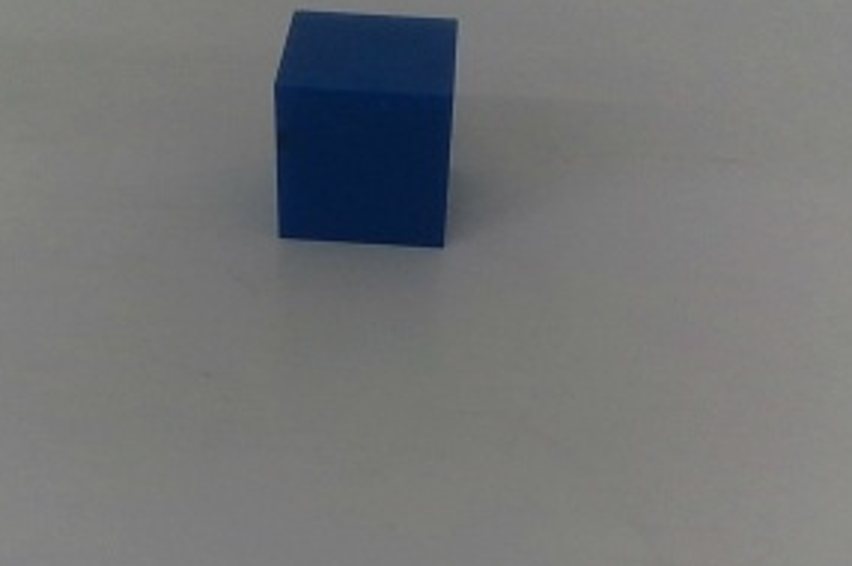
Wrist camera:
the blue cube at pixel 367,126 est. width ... 5 cm
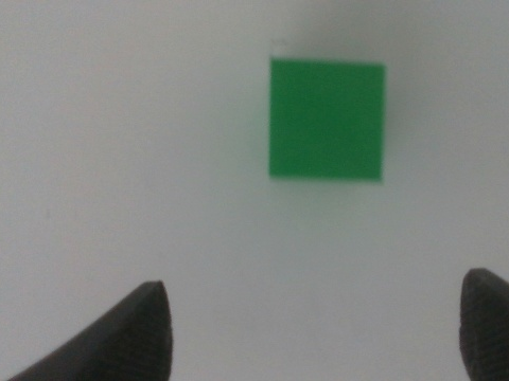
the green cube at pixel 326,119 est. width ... 5 cm
